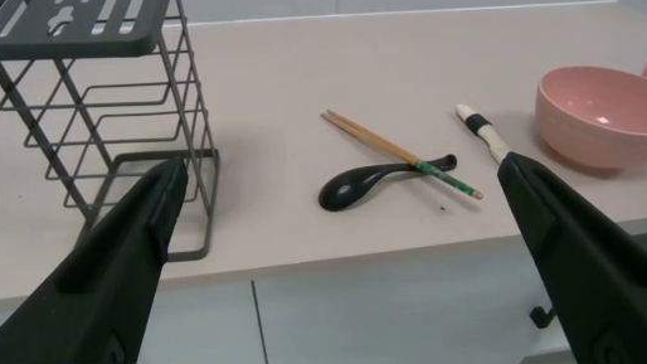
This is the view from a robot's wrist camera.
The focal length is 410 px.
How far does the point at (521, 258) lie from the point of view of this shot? The depth is 17 in.
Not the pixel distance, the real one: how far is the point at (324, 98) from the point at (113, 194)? Roughly 12 in.
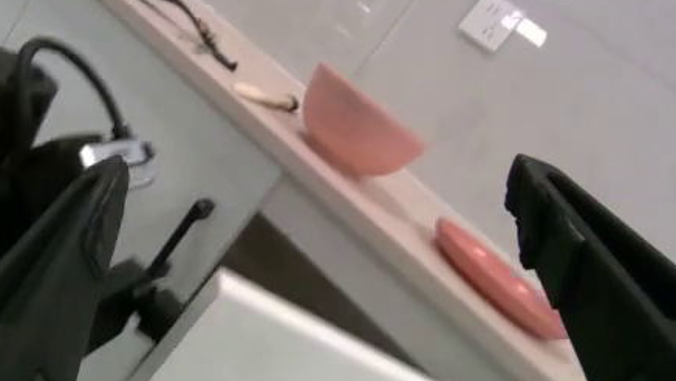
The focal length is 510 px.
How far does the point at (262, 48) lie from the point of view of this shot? The depth is 44 in.
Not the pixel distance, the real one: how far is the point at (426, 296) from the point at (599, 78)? Roughly 27 in.
